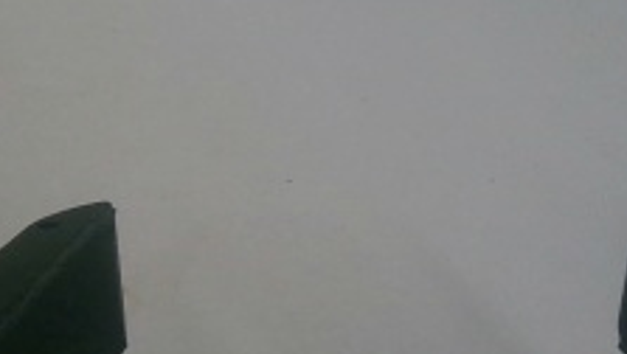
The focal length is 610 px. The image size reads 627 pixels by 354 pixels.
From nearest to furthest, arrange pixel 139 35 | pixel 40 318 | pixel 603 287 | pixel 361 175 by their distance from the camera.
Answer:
pixel 40 318 < pixel 603 287 < pixel 361 175 < pixel 139 35

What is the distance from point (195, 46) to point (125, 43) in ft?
0.102

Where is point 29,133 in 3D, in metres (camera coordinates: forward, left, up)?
(0.226, 0.106, 0.016)

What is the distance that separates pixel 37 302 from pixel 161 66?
207 mm

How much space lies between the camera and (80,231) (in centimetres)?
8.2

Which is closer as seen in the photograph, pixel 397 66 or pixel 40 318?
pixel 40 318

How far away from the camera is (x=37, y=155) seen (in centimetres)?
21.8

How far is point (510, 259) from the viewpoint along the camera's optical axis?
0.672 ft

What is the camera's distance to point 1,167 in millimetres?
213

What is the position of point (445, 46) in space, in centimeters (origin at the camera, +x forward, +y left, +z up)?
(29.4, -6.3, 6.2)

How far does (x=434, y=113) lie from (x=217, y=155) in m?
0.093

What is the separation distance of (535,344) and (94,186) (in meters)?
0.152

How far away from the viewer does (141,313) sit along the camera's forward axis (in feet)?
0.581

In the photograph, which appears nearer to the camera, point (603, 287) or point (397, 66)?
point (603, 287)

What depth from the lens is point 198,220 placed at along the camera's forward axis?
204 mm

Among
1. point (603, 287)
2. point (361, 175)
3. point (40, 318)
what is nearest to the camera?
point (40, 318)

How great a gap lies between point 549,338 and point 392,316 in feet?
0.157

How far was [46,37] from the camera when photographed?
269 mm

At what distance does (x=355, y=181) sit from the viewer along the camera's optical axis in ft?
0.736

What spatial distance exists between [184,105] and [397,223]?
0.099 m

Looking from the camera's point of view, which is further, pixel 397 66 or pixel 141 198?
pixel 397 66

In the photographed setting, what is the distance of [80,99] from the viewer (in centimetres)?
24.2

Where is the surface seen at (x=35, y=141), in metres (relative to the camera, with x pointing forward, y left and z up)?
(0.223, 0.103, 0.013)
